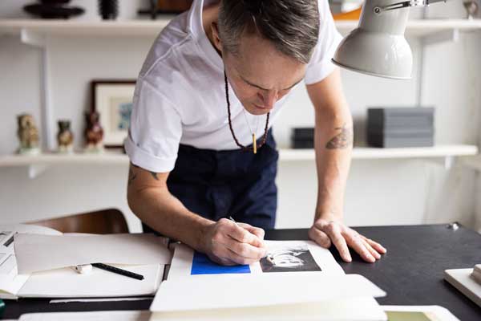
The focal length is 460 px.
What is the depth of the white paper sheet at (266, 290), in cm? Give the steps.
Opposite edges: (155, 296), (375, 284)
Actual size ≈ 33.1 cm
Apparent size = √((375 − 155)² + (296 − 284)²) = 220 px
Distance from the camera = focal length × actual size ÷ apparent size = 460 × 33.1 ÷ 220 = 69.2 cm
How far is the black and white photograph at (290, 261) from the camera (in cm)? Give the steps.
Opposite edges: (260, 263), (317, 263)
Actual size ≈ 10.8 cm
Apparent size = 317 − 260 = 57 px
Distance from the camera = focal length × actual size ÷ apparent size = 460 × 10.8 ÷ 57 = 87.2 cm
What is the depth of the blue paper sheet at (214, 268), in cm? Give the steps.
Opposite edges: (191, 266), (249, 266)
Actual size ≈ 10.5 cm
Apparent size = 249 − 191 = 58 px
Distance from the camera = focal length × actual size ÷ apparent size = 460 × 10.5 ÷ 58 = 83.3 cm
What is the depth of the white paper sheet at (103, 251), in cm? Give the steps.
Opposite edges: (14, 253), (170, 253)
Actual size ≈ 31.3 cm
Apparent size = 170 − 14 = 156 px
Distance from the camera = focal length × actual size ÷ apparent size = 460 × 31.3 ÷ 156 = 92.3 cm
